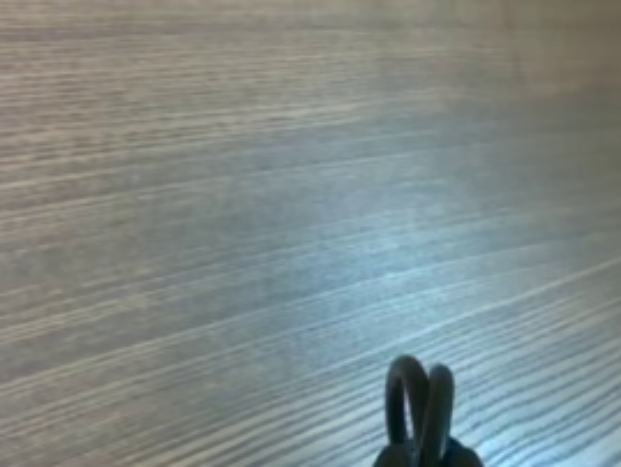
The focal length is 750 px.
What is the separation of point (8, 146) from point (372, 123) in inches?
7.04

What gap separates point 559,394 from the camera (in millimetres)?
448

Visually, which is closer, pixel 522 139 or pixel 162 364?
pixel 162 364

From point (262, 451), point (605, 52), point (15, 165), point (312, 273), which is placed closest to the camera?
point (15, 165)

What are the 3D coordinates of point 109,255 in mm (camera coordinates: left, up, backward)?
(82, -9, -333)

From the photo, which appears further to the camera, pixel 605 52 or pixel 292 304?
pixel 605 52

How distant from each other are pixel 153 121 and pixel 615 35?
0.36m

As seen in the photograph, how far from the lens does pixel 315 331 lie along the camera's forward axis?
0.37 meters

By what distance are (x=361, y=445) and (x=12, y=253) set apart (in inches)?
7.15

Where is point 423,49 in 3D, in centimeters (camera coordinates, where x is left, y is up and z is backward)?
(-6.7, 10.8, -43.5)

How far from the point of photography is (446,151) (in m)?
0.43

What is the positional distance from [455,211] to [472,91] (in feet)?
0.26

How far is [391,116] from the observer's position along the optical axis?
41.6 cm

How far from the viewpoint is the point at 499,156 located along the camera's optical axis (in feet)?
1.48

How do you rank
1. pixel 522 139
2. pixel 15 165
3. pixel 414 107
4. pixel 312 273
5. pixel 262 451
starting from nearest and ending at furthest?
1. pixel 15 165
2. pixel 262 451
3. pixel 312 273
4. pixel 414 107
5. pixel 522 139

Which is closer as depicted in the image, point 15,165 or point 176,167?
point 15,165

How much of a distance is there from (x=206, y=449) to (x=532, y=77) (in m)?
0.31

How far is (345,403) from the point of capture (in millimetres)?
376

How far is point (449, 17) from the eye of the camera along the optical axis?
0.45 m

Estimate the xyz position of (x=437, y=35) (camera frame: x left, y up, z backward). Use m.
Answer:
(-0.077, 0.119, -0.442)

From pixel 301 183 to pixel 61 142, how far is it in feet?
0.36

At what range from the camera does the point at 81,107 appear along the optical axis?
0.34m

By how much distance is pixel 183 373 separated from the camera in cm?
34.0
